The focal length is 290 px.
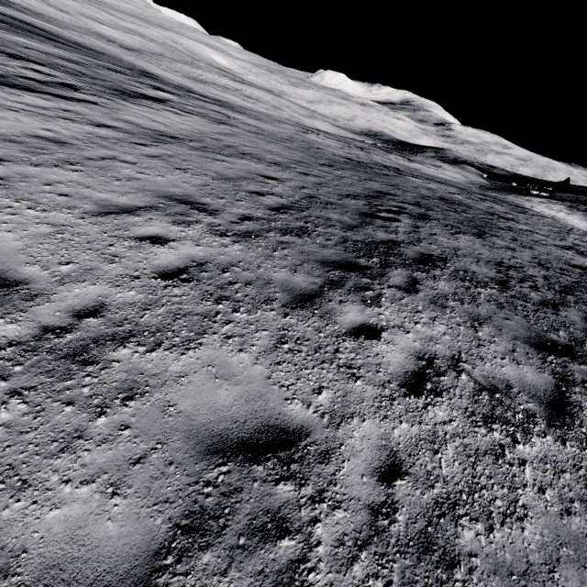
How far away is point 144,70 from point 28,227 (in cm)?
5469

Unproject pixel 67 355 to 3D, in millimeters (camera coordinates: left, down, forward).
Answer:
(2576, 705, 3344)

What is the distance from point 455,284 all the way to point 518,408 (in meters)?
3.24

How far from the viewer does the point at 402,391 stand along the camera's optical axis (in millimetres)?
3996

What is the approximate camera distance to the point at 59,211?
5.26 metres

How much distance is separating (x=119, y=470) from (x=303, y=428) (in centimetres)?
179

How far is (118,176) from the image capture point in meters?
7.02

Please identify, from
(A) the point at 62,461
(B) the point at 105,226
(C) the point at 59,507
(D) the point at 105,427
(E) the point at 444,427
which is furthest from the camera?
(B) the point at 105,226

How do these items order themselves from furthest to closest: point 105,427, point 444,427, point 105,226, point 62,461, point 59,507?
point 105,226 > point 444,427 > point 105,427 > point 62,461 > point 59,507

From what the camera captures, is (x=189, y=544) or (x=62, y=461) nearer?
(x=189, y=544)

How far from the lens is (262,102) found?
67750 millimetres

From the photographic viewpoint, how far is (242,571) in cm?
229

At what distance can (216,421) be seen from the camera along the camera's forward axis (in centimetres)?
315

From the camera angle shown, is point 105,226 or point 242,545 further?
point 105,226

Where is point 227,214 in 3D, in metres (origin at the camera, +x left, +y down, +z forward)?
(1.59, -1.90, 7.04)

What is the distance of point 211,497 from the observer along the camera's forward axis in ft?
8.58

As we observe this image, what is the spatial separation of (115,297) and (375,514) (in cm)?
413

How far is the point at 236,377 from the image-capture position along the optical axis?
360 centimetres

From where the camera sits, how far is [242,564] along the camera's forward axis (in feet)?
7.61

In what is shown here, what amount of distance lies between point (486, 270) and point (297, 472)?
7841mm

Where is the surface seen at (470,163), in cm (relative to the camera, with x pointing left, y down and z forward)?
(-4640, -3410, 7712)

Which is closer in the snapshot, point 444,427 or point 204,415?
point 204,415

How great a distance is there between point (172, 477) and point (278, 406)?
125 cm
